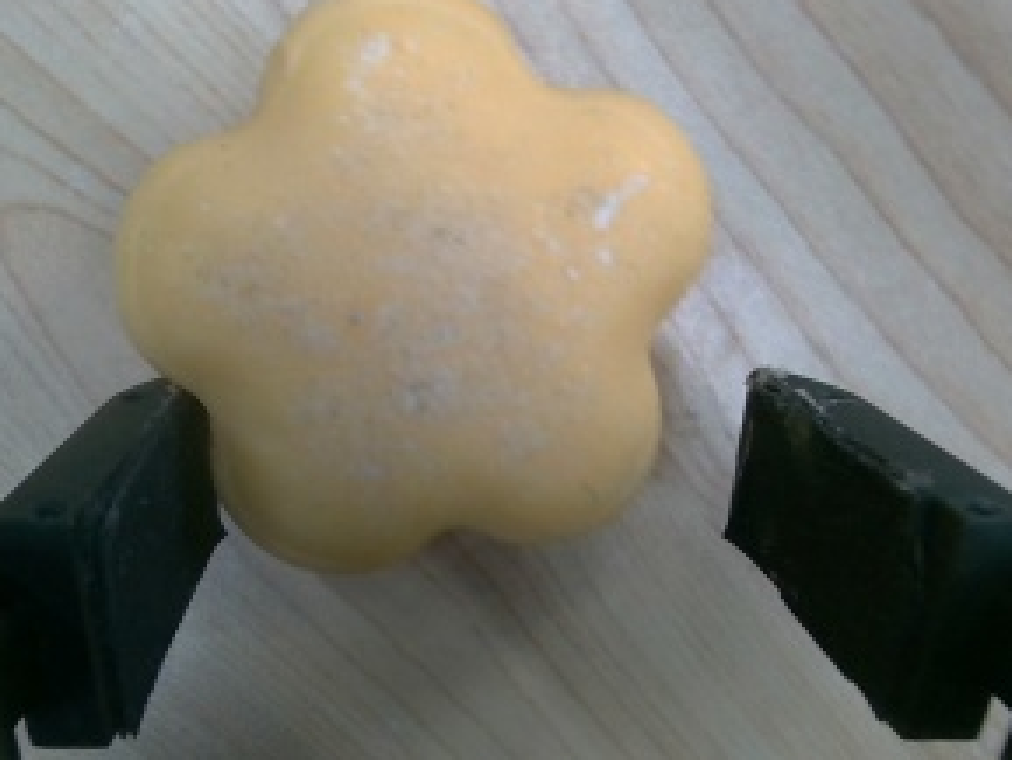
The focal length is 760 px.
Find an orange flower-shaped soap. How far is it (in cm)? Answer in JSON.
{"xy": [411, 274], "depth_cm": 7.0}
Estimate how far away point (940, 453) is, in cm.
7.1
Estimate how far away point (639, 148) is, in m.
0.073
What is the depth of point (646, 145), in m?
0.073
